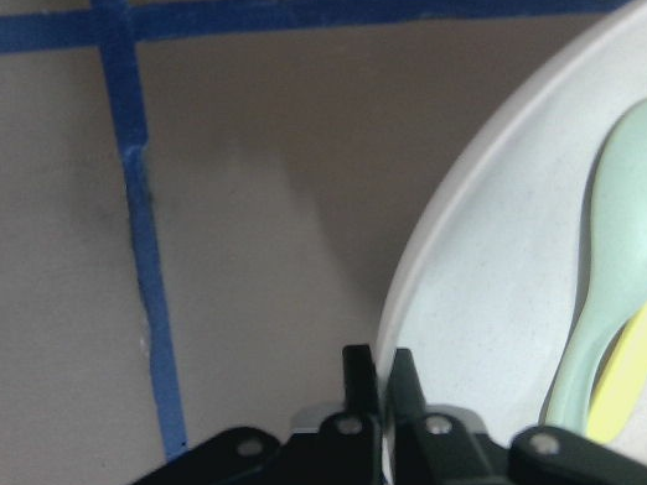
Question: How much farther from the viewer is the spot at (238, 376) than the spot at (96, 135)?
Answer: 6.2 cm

Question: Camera distance of the spot at (298, 457)?
Answer: 10.3 cm

Question: Which is nearer to us in this shot, the spot at (429, 61) or the spot at (444, 353)?
Answer: The spot at (444, 353)

